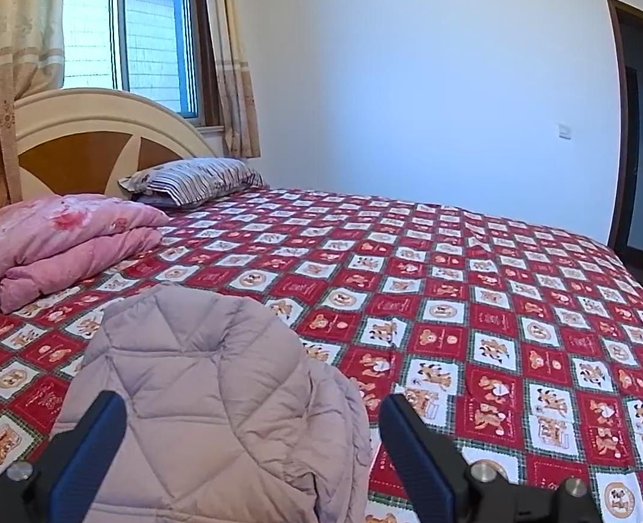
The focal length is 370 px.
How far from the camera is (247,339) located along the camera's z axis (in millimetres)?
317

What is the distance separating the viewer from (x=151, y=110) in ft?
4.734

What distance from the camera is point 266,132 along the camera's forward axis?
2.415 meters

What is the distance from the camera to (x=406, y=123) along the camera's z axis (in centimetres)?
217.7

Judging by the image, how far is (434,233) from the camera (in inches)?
44.44

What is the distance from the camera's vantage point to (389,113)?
85.87 inches

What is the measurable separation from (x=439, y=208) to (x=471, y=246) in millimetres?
488

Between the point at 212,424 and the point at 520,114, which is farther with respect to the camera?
the point at 520,114

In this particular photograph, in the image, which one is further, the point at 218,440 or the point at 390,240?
the point at 390,240

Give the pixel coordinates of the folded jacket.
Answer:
(212, 446)

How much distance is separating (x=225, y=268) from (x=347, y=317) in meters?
0.320

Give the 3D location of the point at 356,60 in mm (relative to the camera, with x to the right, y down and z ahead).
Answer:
(279, -1283, 2098)

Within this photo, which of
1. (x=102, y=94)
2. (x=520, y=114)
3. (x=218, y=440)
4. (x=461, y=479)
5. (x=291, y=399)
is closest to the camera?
(x=461, y=479)

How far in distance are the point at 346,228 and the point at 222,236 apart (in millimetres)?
369

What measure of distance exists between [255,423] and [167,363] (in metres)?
0.107

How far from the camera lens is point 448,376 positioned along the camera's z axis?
48.3 cm

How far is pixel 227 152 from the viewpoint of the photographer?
214.6 cm

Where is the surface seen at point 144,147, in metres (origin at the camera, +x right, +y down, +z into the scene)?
(-0.762, -0.529, 1.449)
